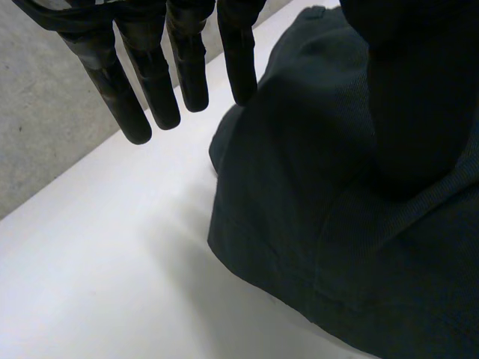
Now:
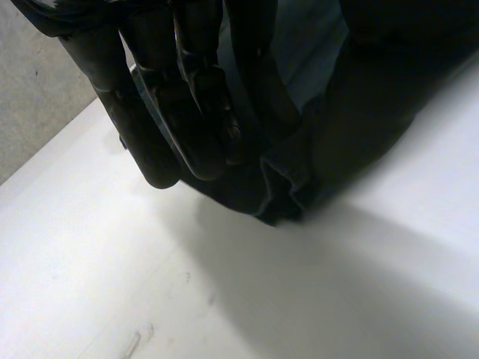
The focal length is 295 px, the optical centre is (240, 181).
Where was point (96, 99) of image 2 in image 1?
[85, 157]
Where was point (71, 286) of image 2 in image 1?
out of view
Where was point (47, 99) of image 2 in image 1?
[28, 157]
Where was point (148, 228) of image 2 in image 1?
out of view
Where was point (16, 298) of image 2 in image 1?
out of view
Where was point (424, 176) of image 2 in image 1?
out of view
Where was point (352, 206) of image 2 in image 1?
out of view
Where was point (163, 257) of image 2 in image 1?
out of view
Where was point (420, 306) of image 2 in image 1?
out of view
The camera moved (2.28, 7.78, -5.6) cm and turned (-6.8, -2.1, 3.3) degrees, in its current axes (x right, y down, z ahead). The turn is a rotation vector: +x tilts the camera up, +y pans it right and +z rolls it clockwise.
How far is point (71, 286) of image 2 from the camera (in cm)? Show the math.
Same point in image 1: out of view, so can't triangulate
Depth by eye ≈ 22.2 cm
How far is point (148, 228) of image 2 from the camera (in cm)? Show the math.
Same point in image 1: out of view, so can't triangulate
Depth by eye ≈ 22.2 cm
